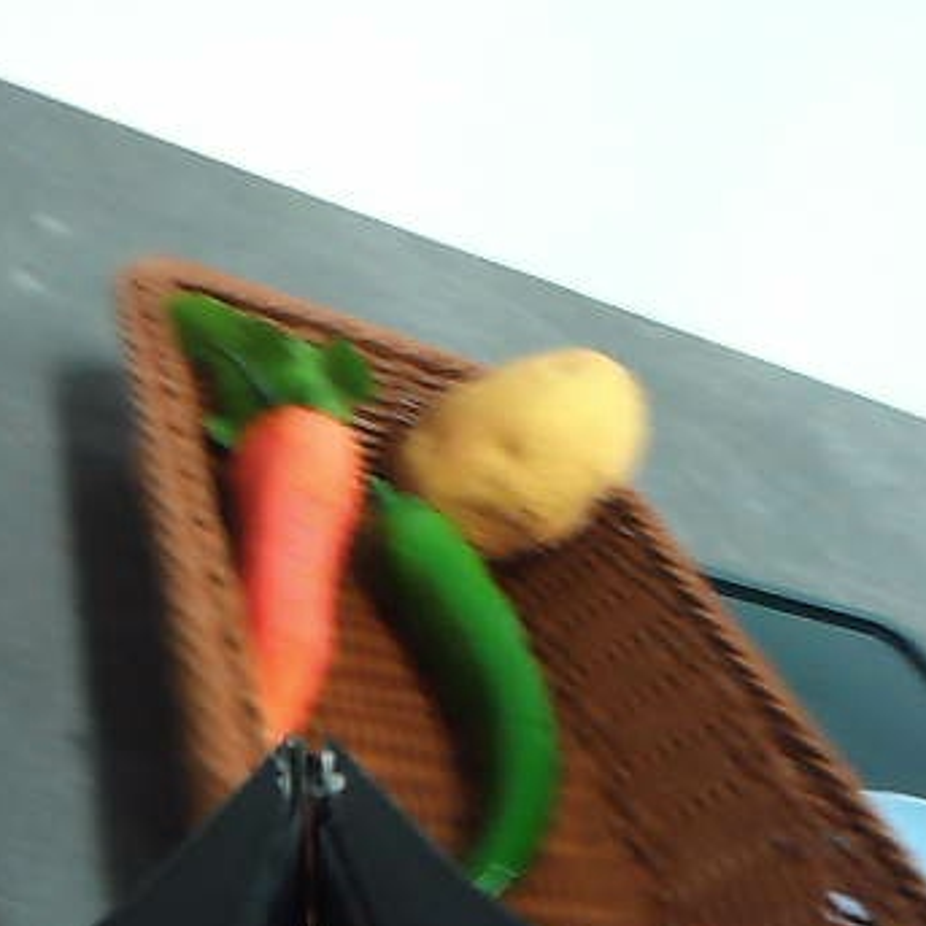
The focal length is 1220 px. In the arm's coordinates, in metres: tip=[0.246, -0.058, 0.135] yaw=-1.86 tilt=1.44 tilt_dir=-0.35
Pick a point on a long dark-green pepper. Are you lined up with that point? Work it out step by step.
Long dark-green pepper: at (476, 670)
Where the gripper would land if lowered straight down: below the picture
Gap right in the picture ≈ 0.093 m
Gap up in the picture ≈ 0.184 m
Picture right, in the arm's axes = (cos(yaw), sin(yaw)) = (cos(-1.86), sin(-1.86)) = (-0.285, -0.958)
Picture up, in the arm's axes = (-sin(yaw), cos(yaw)) = (0.958, -0.285)
Move = gap right × picture right + gap up × picture up = 0.093 × (-0.285, -0.958) + 0.184 × (0.958, -0.285) = (0.150, -0.142) m
Target = tip + move = (0.246, -0.058) + (0.150, -0.142) = (0.396, -0.200) m
Distance to move = √(0.150² + (-0.142)²) = 0.207 m
Lined up (within 0.02 m)? 0.207 ≥ 0.02, so no
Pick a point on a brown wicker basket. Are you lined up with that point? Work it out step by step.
Brown wicker basket: at (695, 808)
Where the gripper would land if lowered straight down: below the picture
Gap right in the picture ≈ 0.164 m
Gap up in the picture ≈ 0.165 m
Picture right, in the arm's axes = (cos(yaw), sin(yaw)) = (cos(-1.86), sin(-1.86)) = (-0.285, -0.958)
Picture up, in the arm's axes = (-sin(yaw), cos(yaw)) = (0.958, -0.285)
Move = gap right × picture right + gap up × picture up = 0.164 × (-0.285, -0.958) + 0.165 × (0.958, -0.285) = (0.111, -0.204) m
Target = tip + move = (0.246, -0.058) + (0.111, -0.204) = (0.357, -0.262) m
Distance to move = √(0.111² + (-0.204)²) = 0.232 m
Lined up (within 0.02 m)? 0.232 ≥ 0.02, so no
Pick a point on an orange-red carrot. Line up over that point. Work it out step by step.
Orange-red carrot: at (295, 549)
Where the gripper would land if lowered straight down: below the picture
Gap right in the picture ≈ 0.032 m
Gap up in the picture ≈ 0.200 m
Picture right, in the arm's axes = (cos(yaw), sin(yaw)) = (cos(-1.86), sin(-1.86)) = (-0.285, -0.958)
Picture up, in the arm's axes = (-sin(yaw), cos(yaw)) = (0.958, -0.285)
Move = gap right × picture right + gap up × picture up = 0.032 × (-0.285, -0.958) + 0.200 × (0.958, -0.285) = (0.182, -0.088) m
Target = tip + move = (0.246, -0.058) + (0.182, -0.088) = (0.428, -0.146) m
Distance to move = √(0.182² + (-0.088)²) = 0.202 m
Lined up before the move (within 0.02 m)? 0.202 ≥ 0.02, so no
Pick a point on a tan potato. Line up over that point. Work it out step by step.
Tan potato: at (525, 446)
Where the gripper would land if lowered straight down: below the picture
Gap right in the picture ≈ 0.100 m
Gap up in the picture ≈ 0.266 m
Picture right, in the arm's axes = (cos(yaw), sin(yaw)) = (cos(-1.86), sin(-1.86)) = (-0.285, -0.958)
Picture up, in the arm's axes = (-sin(yaw), cos(yaw)) = (0.958, -0.285)
Move = gap right × picture right + gap up × picture up = 0.100 × (-0.285, -0.958) + 0.266 × (0.958, -0.285) = (0.226, -0.172) m
Target = tip + move = (0.246, -0.058) + (0.226, -0.172) = (0.472, -0.230) m
Distance to move = √(0.226² + (-0.172)²) = 0.284 m
Lined up before the move (within 0.02 m)? 0.284 ≥ 0.02, so no
